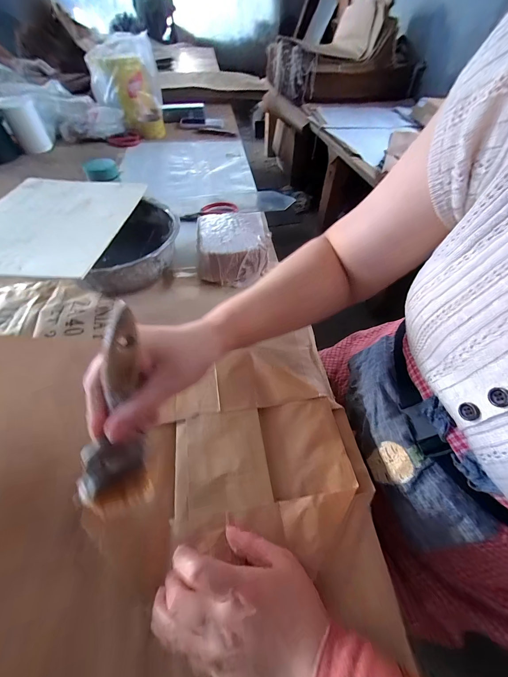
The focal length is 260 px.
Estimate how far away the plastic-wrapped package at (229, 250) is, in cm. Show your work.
Edges: (234, 212), (234, 287)
Real span ≈ 13.6 cm
Span in the image = 287 - 212 = 75 px
Depth = focal length · real span / span in the image = 260 · 13.6 / 75 = 47.1 cm
